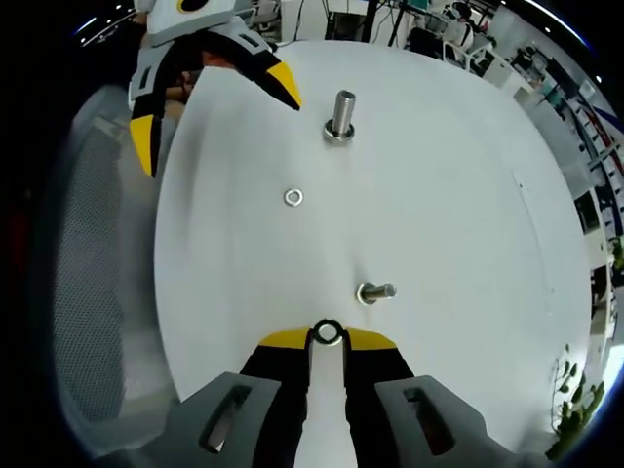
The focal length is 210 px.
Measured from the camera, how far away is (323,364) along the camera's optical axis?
15.9 cm

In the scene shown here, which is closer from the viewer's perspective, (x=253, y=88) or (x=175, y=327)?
(x=175, y=327)

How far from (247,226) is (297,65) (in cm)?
33.3

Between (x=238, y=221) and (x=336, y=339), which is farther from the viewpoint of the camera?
(x=238, y=221)

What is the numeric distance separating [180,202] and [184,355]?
167 mm

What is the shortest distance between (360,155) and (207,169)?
18.2 cm

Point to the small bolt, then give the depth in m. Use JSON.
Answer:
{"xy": [374, 291], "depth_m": 0.148}

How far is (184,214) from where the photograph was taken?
193mm

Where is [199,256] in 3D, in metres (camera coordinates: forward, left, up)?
(0.180, 0.119, -0.018)

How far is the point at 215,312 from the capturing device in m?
0.166

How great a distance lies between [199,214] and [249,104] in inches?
7.15

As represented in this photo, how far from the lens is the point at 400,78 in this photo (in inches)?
11.79

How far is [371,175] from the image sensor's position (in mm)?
217

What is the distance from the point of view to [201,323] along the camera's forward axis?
0.162 m

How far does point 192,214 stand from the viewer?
19.3cm

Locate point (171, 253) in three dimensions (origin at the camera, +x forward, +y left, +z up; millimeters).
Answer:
(179, 158, -16)

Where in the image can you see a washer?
(316,332)

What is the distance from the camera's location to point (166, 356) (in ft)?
0.480

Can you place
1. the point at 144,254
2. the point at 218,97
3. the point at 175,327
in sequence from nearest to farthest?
1. the point at 175,327
2. the point at 144,254
3. the point at 218,97
